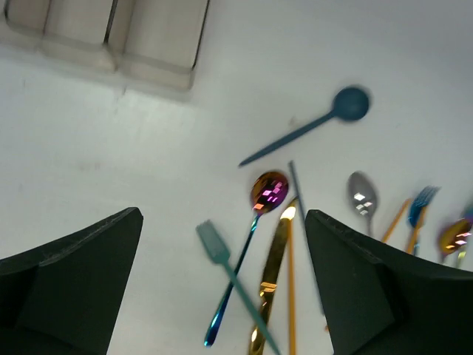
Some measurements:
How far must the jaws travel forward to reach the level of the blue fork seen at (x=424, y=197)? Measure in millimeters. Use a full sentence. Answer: Only counting the approach direction, the blue fork seen at (x=424, y=197) is forward of the fingertip plane by 139 mm.
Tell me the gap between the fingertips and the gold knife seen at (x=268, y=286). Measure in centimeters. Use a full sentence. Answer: Right now, the gold knife seen at (x=268, y=286) is 21.2 cm from the gripper tips.
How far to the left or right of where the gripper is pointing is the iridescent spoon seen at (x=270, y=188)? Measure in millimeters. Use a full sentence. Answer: The horizontal offset in the image from the tool tip to the iridescent spoon seen at (x=270, y=188) is 44 mm right.
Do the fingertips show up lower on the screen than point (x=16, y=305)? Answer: No.
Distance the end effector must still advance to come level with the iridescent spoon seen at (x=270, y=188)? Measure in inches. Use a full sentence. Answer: Along where the gripper points, the separation between its tips and the iridescent spoon seen at (x=270, y=188) is 4.3 in.
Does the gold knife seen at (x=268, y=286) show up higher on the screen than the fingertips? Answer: No.
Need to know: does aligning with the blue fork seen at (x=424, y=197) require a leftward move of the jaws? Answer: No.
